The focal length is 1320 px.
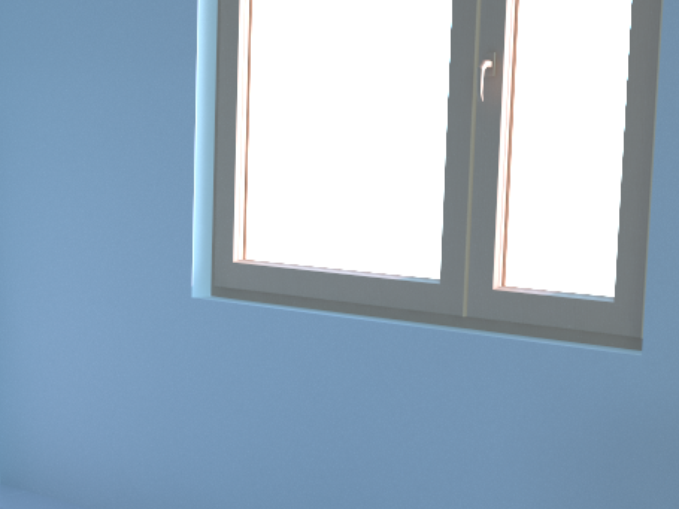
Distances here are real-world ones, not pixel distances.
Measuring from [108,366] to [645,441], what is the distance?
1.86 m

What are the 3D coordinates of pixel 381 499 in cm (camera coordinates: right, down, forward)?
(11, 65, 347)

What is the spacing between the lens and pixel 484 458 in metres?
3.25

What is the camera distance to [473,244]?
3.32 m

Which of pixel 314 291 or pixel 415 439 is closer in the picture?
pixel 415 439

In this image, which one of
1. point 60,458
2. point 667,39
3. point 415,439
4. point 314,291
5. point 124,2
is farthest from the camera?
point 60,458

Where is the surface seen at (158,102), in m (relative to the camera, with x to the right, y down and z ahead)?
(-0.52, -0.44, 3.98)

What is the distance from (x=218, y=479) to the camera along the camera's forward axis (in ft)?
12.7

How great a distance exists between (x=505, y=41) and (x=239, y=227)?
1038 millimetres

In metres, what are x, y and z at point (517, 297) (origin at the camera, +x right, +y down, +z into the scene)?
(0.44, 0.11, 3.24)

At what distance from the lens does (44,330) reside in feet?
14.3

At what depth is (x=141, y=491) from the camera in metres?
4.09

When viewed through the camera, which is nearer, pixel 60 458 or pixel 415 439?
pixel 415 439

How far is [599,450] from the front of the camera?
303 centimetres

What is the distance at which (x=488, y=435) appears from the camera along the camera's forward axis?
3.24m

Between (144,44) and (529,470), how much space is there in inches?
69.3

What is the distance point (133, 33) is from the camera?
405cm

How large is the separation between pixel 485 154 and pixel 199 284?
3.48 feet

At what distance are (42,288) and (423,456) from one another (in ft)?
5.19

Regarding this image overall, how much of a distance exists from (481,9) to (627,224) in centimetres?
67

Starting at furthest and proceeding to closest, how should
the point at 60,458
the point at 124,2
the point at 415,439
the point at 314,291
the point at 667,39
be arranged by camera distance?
the point at 60,458 > the point at 124,2 > the point at 314,291 > the point at 415,439 > the point at 667,39

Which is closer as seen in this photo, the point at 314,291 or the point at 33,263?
the point at 314,291

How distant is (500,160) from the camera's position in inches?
129
